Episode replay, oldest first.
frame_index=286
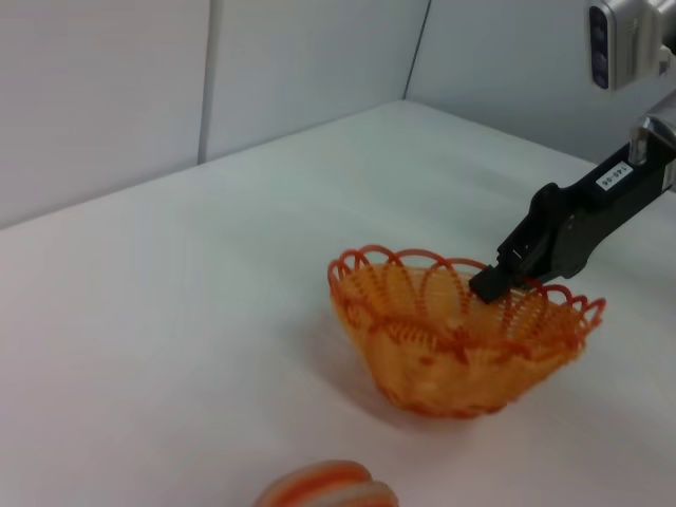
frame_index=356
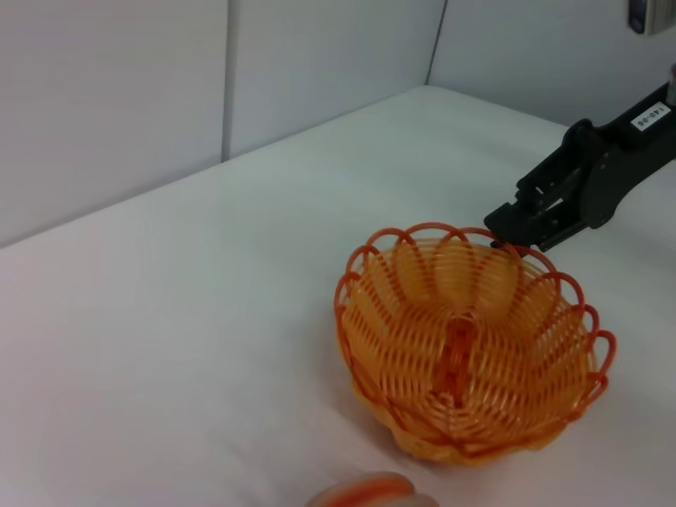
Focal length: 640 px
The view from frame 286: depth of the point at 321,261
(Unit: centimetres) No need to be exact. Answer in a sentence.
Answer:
The point at 321,261 has a depth from the camera of 45 cm.
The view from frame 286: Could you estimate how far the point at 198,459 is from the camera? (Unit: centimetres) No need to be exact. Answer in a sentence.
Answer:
The range from the camera to the point at 198,459 is 28 cm.
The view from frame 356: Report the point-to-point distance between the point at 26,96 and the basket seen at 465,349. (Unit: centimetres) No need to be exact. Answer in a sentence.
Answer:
A string stretched from the point at 26,96 to the basket seen at 465,349 would measure 29 cm.
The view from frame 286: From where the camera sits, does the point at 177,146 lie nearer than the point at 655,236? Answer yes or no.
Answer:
Yes
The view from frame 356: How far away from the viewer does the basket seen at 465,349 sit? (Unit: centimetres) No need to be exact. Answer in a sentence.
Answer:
The estimated depth of the basket seen at 465,349 from the camera is 35 cm.
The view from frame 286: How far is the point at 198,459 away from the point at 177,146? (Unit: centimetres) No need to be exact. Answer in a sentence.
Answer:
The distance of the point at 198,459 from the point at 177,146 is about 31 cm.
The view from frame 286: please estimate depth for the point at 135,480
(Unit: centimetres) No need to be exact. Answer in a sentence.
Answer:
Seen from the camera, the point at 135,480 lies at a depth of 27 cm.
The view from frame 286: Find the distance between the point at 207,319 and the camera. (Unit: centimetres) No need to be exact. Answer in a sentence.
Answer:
In camera coordinates, the point at 207,319 has a depth of 37 cm.
